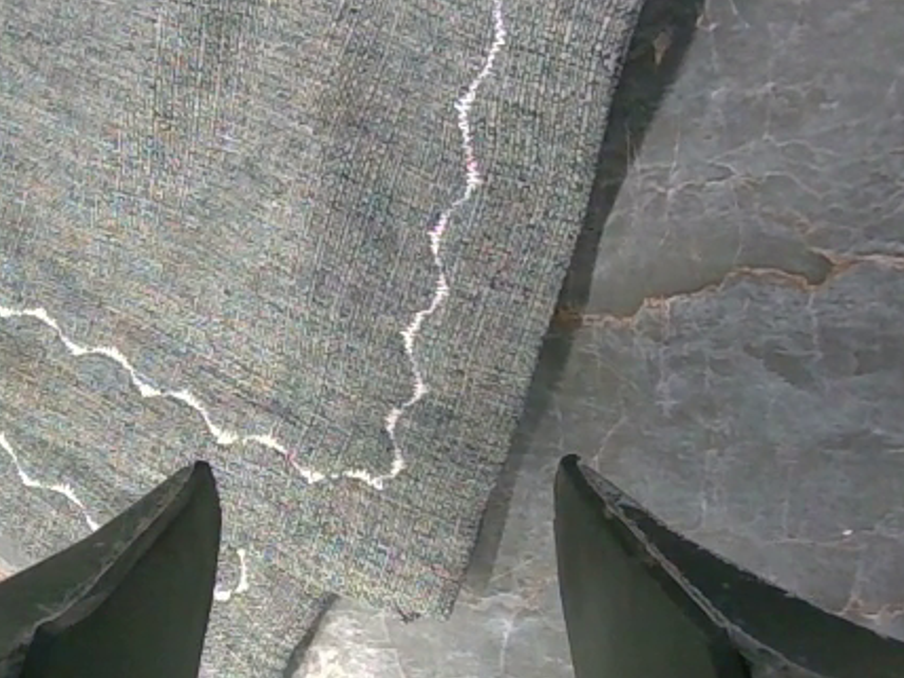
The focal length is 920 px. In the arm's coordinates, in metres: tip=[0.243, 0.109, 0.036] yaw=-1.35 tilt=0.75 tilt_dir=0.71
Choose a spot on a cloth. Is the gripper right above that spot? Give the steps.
Cloth: at (104, 151)
Spot straight below the gripper: (434, 445)
Gap right in the picture ~ -0.077 m
Gap up in the picture ~ 0.053 m
Picture right, in the arm's axes = (cos(yaw), sin(yaw)) = (cos(-1.35), sin(-1.35)) = (0.219, -0.976)
Picture up, in the arm's axes = (-sin(yaw), cos(yaw)) = (0.976, 0.219)
Move = gap right * picture right + gap up * picture up = -0.077 * (0.219, -0.976) + 0.053 * (0.976, 0.219) = (0.035, 0.087) m
New position = tip + move = (0.243, 0.109) + (0.035, 0.087) = (0.278, 0.196) m
Distance to move = sqrt(0.035**2 + 0.087**2) = 0.094 m
Lined up (within 0.02 m)? 0.094 >= 0.02, so no
